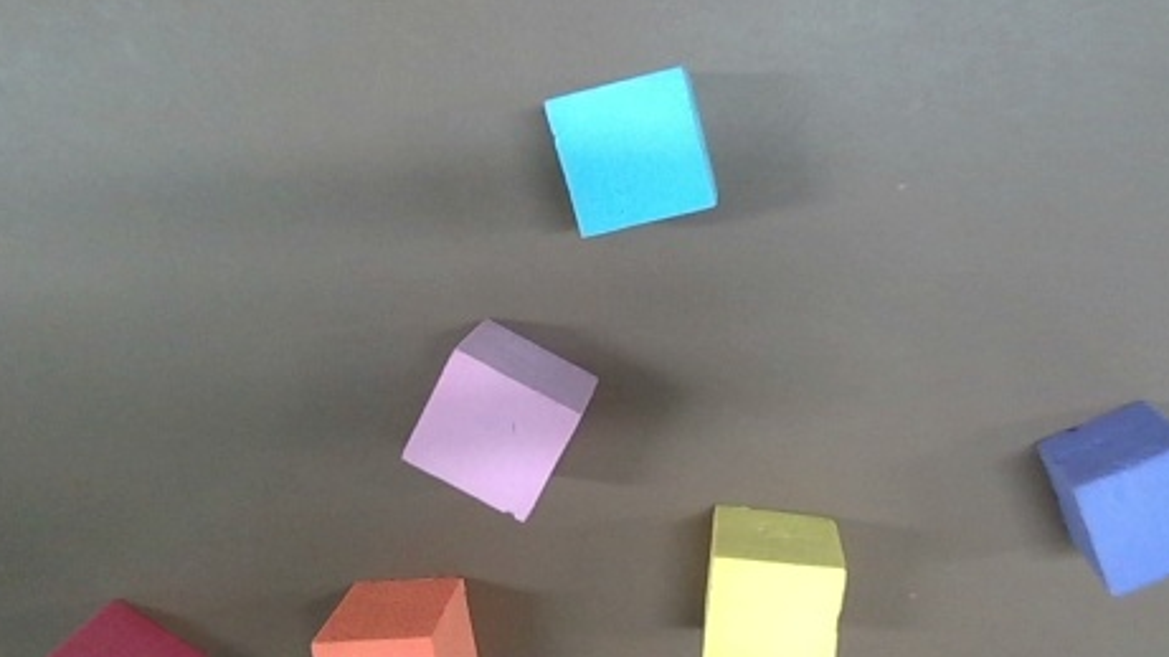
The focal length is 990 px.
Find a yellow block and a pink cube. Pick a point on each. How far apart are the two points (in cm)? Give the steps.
Yellow block: pixel (777, 577), depth: about 45.4 cm
Pink cube: pixel (505, 404), depth: about 43.5 cm
Difference across the image: about 14.6 cm
Depth difference = 45.4 - 43.5 = 1.9 cm
Straight-line distance = sqrt(difference across the image^2 + depth difference^2) = sqrt(14.6^2 + 1.9^2) = 14.7 cm
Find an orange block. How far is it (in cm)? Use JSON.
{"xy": [399, 640], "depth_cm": 46.4}
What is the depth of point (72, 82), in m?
0.46
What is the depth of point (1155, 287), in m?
0.48
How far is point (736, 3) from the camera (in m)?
0.45
